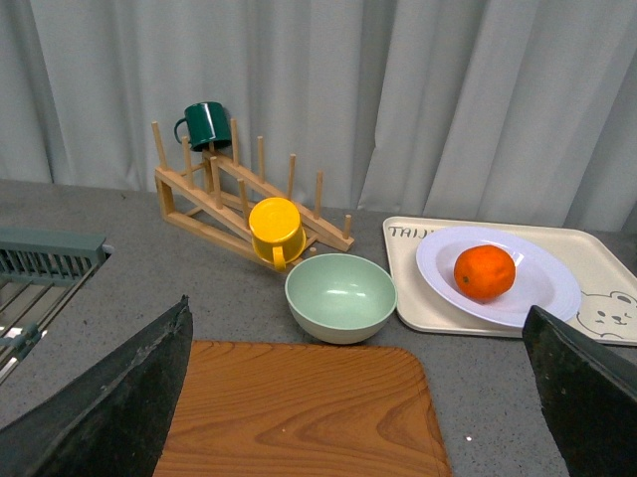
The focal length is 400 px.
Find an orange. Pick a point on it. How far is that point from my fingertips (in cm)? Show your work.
Where the fingertips would meet: pixel (358, 317), depth ≈ 10.2 cm
Orange: pixel (483, 268), depth ≈ 51.6 cm
Forward = object depth - fingertip depth = 51.6 - 10.2 = 41.4 cm
Right of the fingertips ≈ 20.5 cm
Down from the fingertips ≈ 1.3 cm
Total distance = √(forward² + right² + down²) = √(41.4² + 20.5² + 1.3²) = 46.2 cm
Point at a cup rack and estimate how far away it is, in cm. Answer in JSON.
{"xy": [217, 201], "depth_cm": 61.2}
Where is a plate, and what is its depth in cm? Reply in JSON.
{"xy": [544, 283], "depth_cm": 59.1}
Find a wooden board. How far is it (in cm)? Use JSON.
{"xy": [264, 409], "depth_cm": 39.0}
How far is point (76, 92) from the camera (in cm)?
69.2
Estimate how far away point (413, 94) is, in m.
0.63
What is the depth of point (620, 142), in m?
0.67
